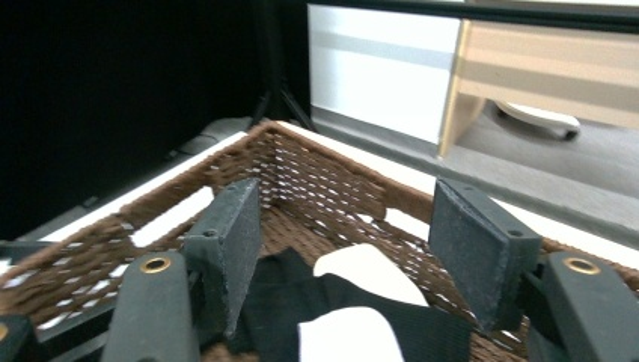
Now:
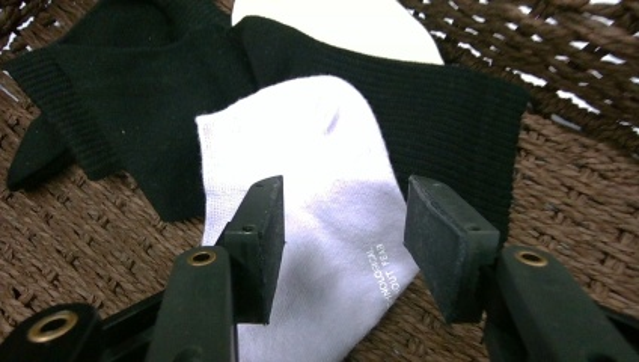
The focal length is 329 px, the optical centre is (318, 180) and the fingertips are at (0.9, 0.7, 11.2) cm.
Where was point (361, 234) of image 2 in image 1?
out of view
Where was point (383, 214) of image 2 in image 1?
out of view
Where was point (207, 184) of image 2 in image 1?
[302, 360]
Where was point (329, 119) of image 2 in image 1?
[367, 328]
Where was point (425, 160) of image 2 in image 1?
[420, 357]
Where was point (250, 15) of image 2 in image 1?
[328, 273]
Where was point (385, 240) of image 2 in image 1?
out of view
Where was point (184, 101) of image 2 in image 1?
[292, 314]
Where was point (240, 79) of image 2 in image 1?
[322, 304]
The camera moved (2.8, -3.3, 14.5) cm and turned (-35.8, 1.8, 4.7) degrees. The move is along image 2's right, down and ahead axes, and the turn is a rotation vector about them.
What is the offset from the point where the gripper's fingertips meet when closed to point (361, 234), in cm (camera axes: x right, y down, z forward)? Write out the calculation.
Same point in image 1: out of view, so can't triangulate
Depth by eye ≈ 12.0 cm
Right of the camera = (x − centre x) × depth / focal length = (361 − 318) × 12.0 / 329 = 1.6 cm
Down from the camera = (y − centre y) × depth / focal length = (234 − 180) × 12.0 / 329 = 2.0 cm
Offset = (right, down, depth) − fingertips = (1.6, 2.0, 12.0) − (0.9, 0.7, 11.2) = (0.7, 1.3, 0.8) cm
Would the fingertips close on that exact spot? maybe
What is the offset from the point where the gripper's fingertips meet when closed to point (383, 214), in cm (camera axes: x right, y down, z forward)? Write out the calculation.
Same point in image 1: out of view, so can't triangulate
Depth by eye ≈ 11.2 cm
Right of the camera = (x − centre x) × depth / focal length = (383 − 318) × 11.2 / 329 = 2.2 cm
Down from the camera = (y − centre y) × depth / focal length = (214 − 180) × 11.2 / 329 = 1.2 cm
Offset = (right, down, depth) − fingertips = (2.2, 1.2, 11.2) − (0.9, 0.7, 11.2) = (1.3, 0.5, 0.0) cm
Would the fingertips close on that exact spot? yes
